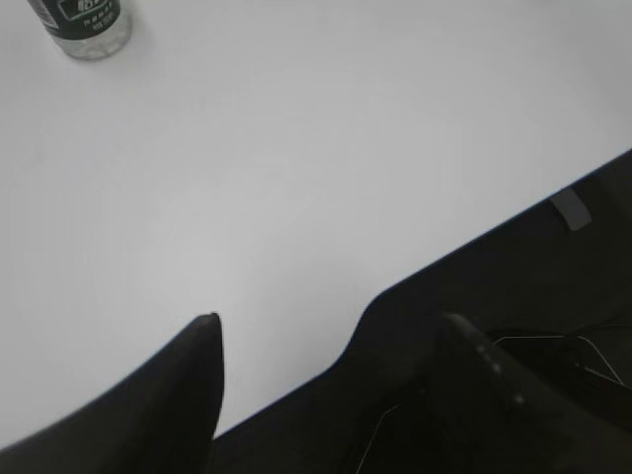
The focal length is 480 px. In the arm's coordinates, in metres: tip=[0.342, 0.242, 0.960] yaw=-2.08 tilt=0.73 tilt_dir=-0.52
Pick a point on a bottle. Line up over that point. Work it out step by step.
Bottle: at (91, 30)
Going straight down, the gripper lands at: (316, 388)
Offset right in the image: about -0.168 m
Offset up in the image: about 0.245 m
Image right, in the arm's axes = (cos(yaw), sin(yaw)) = (cos(-2.08), sin(-2.08)) = (-0.487, -0.873)
Image up, in the arm's axes = (-sin(yaw), cos(yaw)) = (0.873, -0.487)
Move = offset right * image right + offset up * image up = -0.168 * (-0.487, -0.873) + 0.245 * (0.873, -0.487) = (0.296, 0.027) m
New position = tip + move = (0.342, 0.242) + (0.296, 0.027) = (0.638, 0.269) m
Distance to move = sqrt(0.296^2 + 0.027^2) = 0.297 m
Already lined up (within 0.02 m)? 0.297 >= 0.02, so no
